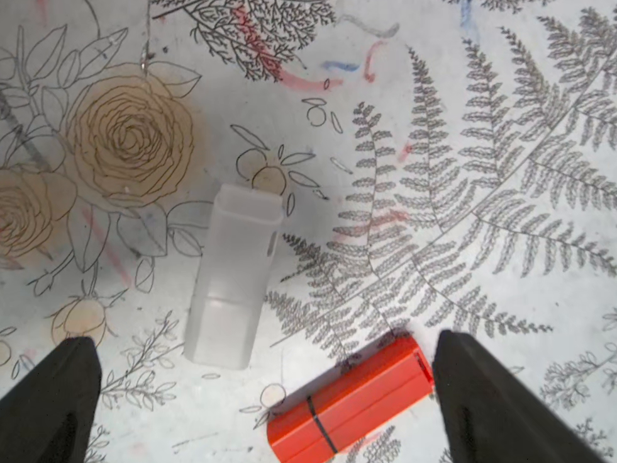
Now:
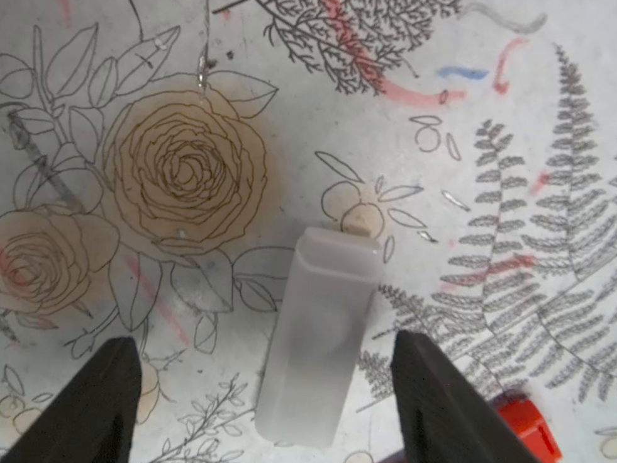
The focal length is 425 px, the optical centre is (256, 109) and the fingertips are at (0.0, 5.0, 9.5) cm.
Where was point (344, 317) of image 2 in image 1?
[257, 262]
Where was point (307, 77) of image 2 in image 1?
[223, 67]
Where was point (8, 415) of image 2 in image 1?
out of view
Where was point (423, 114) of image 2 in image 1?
[312, 97]
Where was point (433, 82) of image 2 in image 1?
[318, 72]
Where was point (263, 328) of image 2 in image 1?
[191, 270]
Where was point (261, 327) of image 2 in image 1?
[190, 270]
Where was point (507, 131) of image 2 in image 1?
[377, 111]
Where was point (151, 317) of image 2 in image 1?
[101, 260]
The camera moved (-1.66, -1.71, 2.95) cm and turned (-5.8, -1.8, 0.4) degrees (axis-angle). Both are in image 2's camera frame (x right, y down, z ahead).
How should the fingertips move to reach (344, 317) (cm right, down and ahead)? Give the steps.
Match in image 1: (257, 262)
Lens distortion: small
Without the rotation = (257, 262) rotated by (5.8, 1.8, -0.4) degrees = (271, 215)
Parallax in y = 215 - 317 = -102 px
Pixels from centre = 215 - 109 = 106 px
Depth = (focal length * move down - pixels from centre * move ahead) / parallax = (425 * (-1.71) - 106 * 2.95) / (-102) = (-726.75 - 312.7) / (-102) = -1039.45 / (-102) = 10.2 cm
Right of the camera ≈ 2.1 cm
Down from the camera ≈ 4.7 cm
From the fingertips = (right, down, depth) - fingertips = (2.1, 4.7, 10.2) - (0.0, 5.0, 9.5) = (2.1, -0.3, 0.7) cm
Is that point where the fingertips would close? maybe
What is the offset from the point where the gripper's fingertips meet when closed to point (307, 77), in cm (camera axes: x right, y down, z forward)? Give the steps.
Match in image 1: (223, 67)
Lens distortion: small
Without the rotation = (223, 67) rotated by (5.8, 1.8, -0.4) degrees = (236, 23)
Parallax in x = 236 - 307 = -71 px
Pixels from centre = 236 - 256 = -20 px
Depth = (focal length * move right - pixels from centre * move ahead) / parallax = (425 * (-1.66) - (-20) * 2.95) / (-71) = (-705.5 - (-59)) / (-71) = -646.5 / (-71) = 9.1 cm
Right of the camera = (x - centre x) * depth / focal length = (307 - 256) * 9.1 / 425 = 1.1 cm
Down from the camera = (y - centre y) * depth / focal length = (77 - 109) * 9.1 / 425 = -0.7 cm
From the fingertips = (right, down, depth) - fingertips = (1.1, -0.7, 9.1) - (0.0, 5.0, 9.5) = (1.1, -5.7, -0.4) cm
Is that point where the fingertips would close? no
